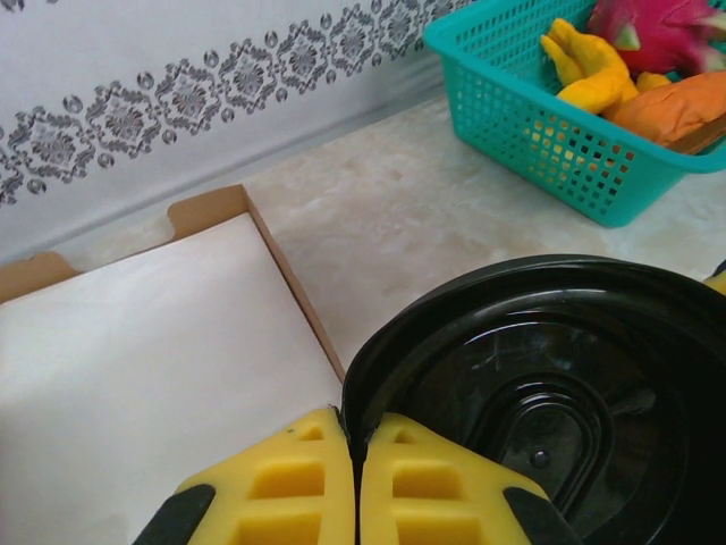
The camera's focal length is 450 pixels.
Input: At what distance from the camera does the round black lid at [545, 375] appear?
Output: Close to 10.2 centimetres.
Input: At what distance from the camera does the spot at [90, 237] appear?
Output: Close to 41.7 centimetres.
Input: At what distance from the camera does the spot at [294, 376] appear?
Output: Close to 28.1 centimetres.
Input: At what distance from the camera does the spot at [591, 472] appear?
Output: Close to 10.6 centimetres.
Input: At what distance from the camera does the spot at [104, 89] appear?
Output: Close to 36.2 centimetres.
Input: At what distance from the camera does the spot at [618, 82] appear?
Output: Close to 40.4 centimetres.
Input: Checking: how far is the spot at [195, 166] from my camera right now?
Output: 45.4 centimetres or so.
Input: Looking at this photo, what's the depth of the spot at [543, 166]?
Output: It's about 39.1 centimetres away.
